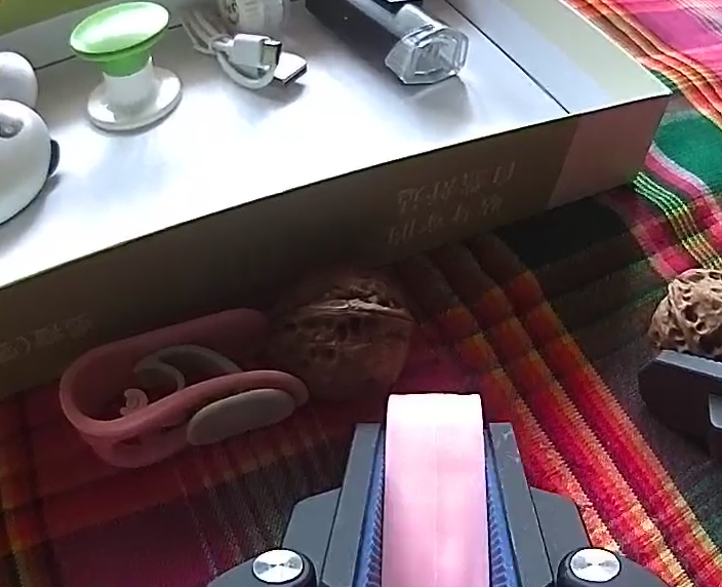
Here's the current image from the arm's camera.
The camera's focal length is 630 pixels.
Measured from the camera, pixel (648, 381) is 13.1 centimeters away.
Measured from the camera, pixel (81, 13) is 20.5 centimeters away.
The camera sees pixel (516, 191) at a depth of 15.8 centimeters.
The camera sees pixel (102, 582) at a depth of 11.1 centimeters.
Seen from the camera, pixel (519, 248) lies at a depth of 16.4 centimeters.
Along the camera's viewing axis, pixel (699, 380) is 11.8 centimeters out.
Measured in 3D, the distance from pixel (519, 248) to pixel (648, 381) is 5.1 centimeters.
